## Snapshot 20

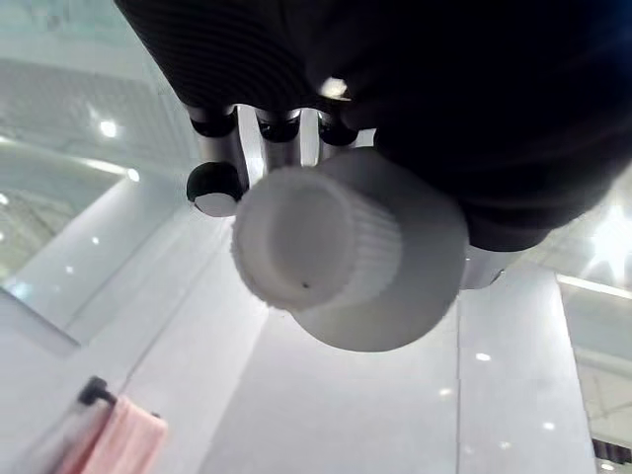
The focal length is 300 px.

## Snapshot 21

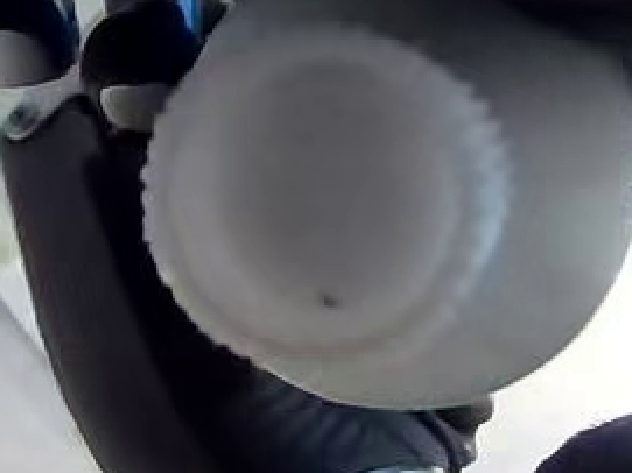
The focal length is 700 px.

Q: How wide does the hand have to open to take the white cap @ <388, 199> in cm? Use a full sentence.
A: Side to side, the width of the white cap @ <388, 199> is about 4.0cm.
